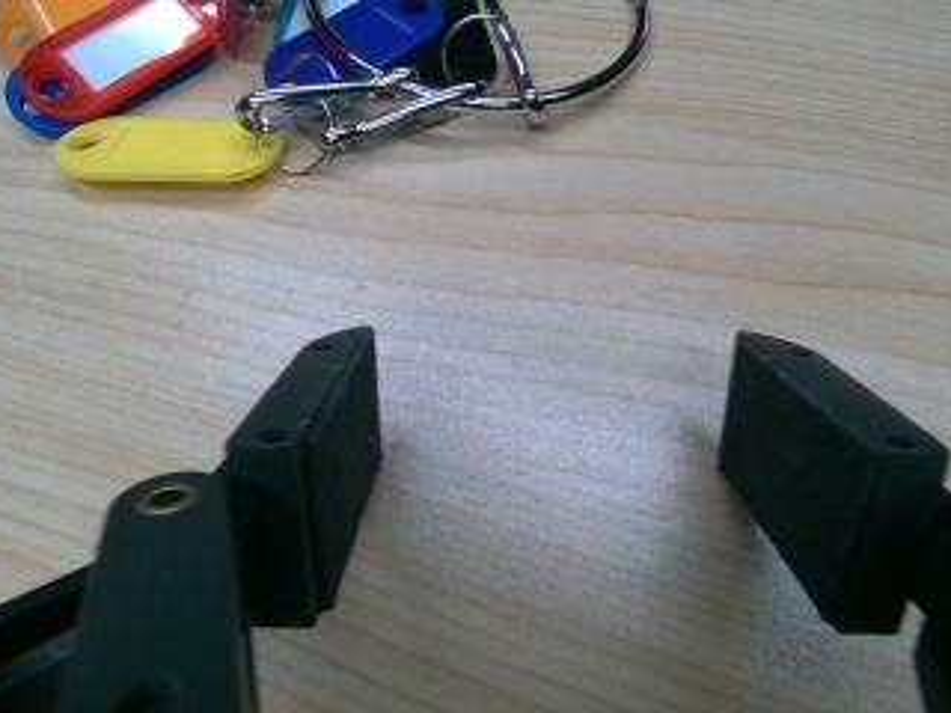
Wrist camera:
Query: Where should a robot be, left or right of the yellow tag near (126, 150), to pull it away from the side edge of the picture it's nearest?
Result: Right.
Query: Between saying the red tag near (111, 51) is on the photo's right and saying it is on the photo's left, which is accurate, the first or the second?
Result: The second.
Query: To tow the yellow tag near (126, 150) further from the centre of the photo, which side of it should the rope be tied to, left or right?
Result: Left.
